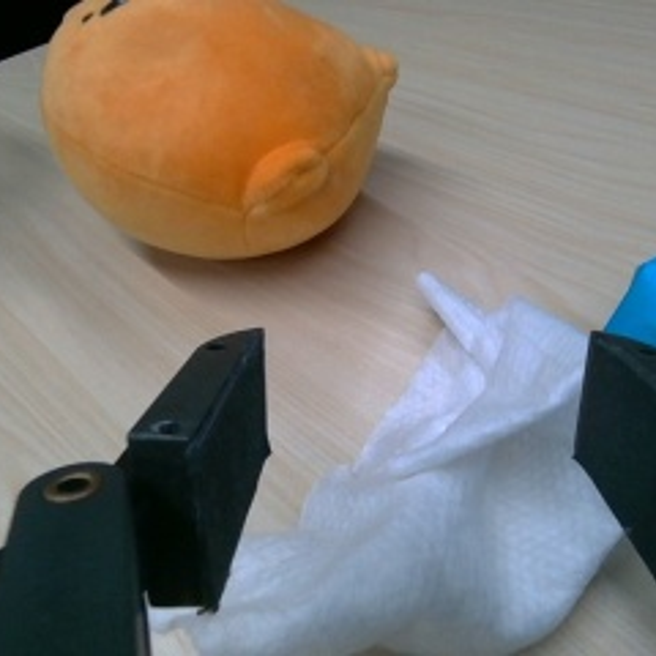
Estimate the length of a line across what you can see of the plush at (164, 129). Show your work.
Actual size ≈ 12.9 cm
Opposite edges: (47, 129), (378, 129)
Apparent size = 378 − 47 = 331 px
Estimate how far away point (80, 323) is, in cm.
25.5
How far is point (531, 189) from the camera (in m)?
0.29
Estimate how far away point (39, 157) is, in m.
0.38
